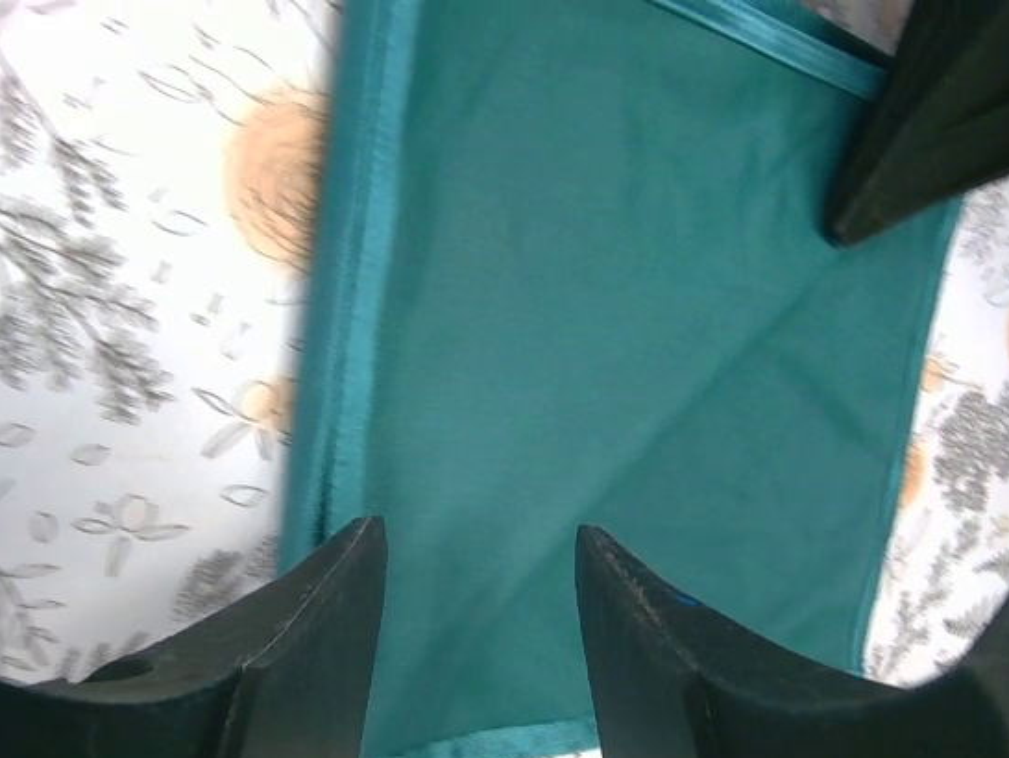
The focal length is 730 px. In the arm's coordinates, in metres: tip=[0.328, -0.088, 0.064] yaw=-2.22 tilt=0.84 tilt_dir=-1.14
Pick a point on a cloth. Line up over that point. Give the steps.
Cloth: pixel (24, 463)
Where the gripper would land: (399, 495)
Offset right in the image ≈ -0.082 m
Offset up in the image ≈ 0.014 m
Image right, in the arm's axes = (cos(yaw), sin(yaw)) = (cos(-2.22), sin(-2.22)) = (-0.605, -0.797)
Image up, in the arm's axes = (-sin(yaw), cos(yaw)) = (0.797, -0.605)
Move = offset right × image right + offset up × image up = -0.082 × (-0.605, -0.797) + 0.014 × (0.797, -0.605) = (0.061, 0.057) m
Goal = tip + move = (0.328, -0.088) + (0.061, 0.057) = (0.389, -0.031) m
Length of the move = √(0.061² + 0.057²) = 0.083 m
Lined up to begin with (within 0.02 m)? 0.083 ≥ 0.02, so no
